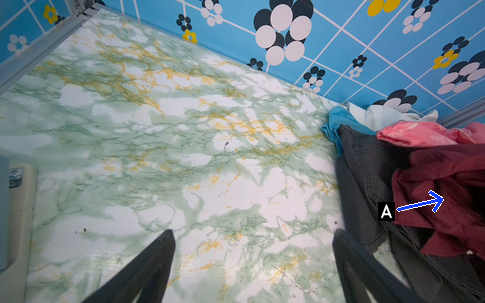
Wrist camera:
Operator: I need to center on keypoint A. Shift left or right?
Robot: right
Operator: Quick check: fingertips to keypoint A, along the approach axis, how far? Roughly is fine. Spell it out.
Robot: one hundred sixty millimetres
